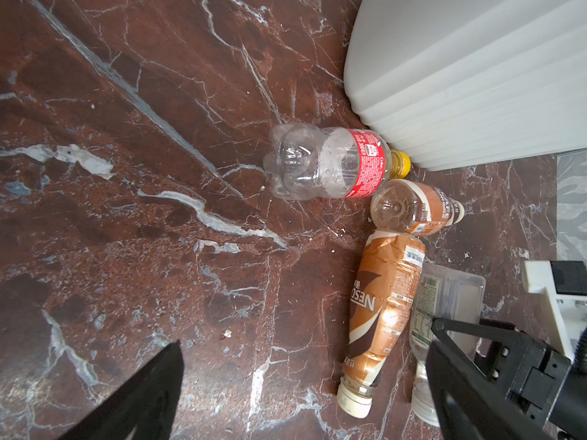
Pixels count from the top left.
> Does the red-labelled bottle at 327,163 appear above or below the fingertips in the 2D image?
above
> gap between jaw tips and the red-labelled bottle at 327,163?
about 14.3 centimetres
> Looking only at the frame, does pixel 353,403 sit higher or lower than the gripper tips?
lower
